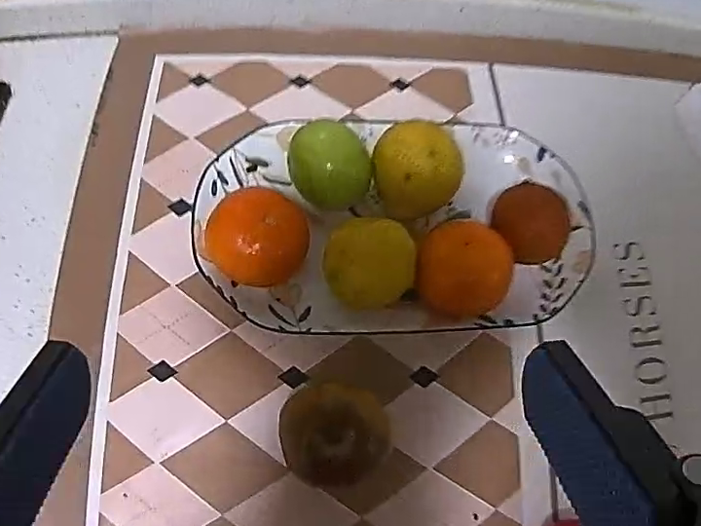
Which side edge, left or right, would the oval patterned plate at (568, 281) leave the frame through if it took the longest horizontal path out?
Left.
Zoomed in at the bottom of this image and scrolling up, which of the green apple or the brown fruit at (334, 432) comes into view first?
The brown fruit.
Suppose I mirror this picture across its vertical axis. Would the oval patterned plate at (568, 281) then appear on the right or left?
Left.
